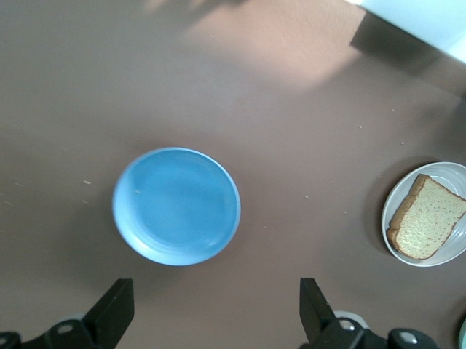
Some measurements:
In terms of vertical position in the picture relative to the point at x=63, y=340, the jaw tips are further up.
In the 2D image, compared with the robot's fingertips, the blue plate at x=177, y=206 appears higher.
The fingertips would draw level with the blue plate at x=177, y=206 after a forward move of 30.5 cm.
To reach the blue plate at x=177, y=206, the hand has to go left.
